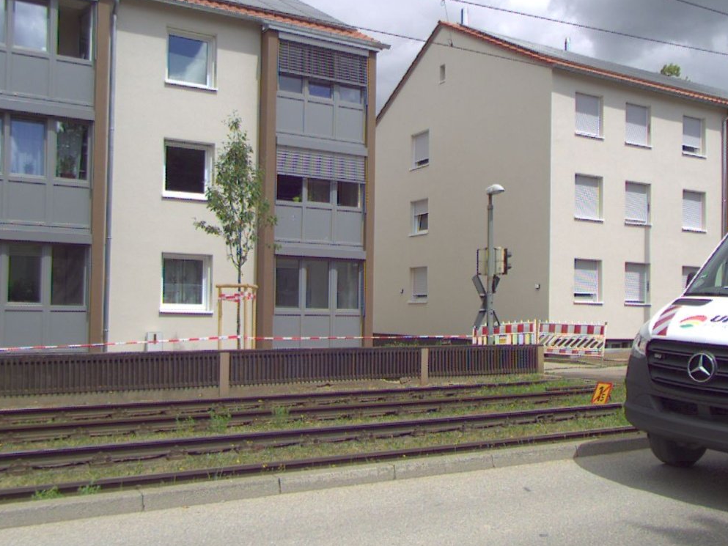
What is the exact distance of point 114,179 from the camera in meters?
16.3

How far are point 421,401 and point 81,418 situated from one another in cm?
491

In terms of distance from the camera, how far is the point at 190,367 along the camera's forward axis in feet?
37.9

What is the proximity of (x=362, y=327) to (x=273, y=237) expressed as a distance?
3319 mm

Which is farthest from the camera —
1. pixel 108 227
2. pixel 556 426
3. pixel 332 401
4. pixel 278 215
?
pixel 278 215

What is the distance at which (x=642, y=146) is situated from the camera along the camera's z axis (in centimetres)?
2560

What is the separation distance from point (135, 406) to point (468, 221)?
18.1m

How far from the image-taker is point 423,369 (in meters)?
13.9

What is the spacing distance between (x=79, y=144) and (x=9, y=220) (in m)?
2.31

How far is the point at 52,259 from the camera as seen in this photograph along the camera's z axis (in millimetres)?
16689

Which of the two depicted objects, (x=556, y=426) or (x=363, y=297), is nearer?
(x=556, y=426)

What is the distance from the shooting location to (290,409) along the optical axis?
971cm

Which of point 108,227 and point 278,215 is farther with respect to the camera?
point 278,215

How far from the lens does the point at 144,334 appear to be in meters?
16.4

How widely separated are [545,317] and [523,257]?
250 centimetres

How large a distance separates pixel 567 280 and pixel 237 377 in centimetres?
1458

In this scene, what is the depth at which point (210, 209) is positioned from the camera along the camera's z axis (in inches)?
689

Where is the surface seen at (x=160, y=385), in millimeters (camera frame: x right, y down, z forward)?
(-3218, 1720, 11243)

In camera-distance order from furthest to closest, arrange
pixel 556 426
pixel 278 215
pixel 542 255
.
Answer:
pixel 542 255, pixel 278 215, pixel 556 426

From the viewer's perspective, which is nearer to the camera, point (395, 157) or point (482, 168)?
point (482, 168)

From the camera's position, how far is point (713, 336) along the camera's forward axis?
535 cm

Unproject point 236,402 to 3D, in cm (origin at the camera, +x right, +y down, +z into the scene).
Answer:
(-190, 184, 1055)

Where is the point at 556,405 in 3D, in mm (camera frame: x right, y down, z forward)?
(2669, 1775, 10140)
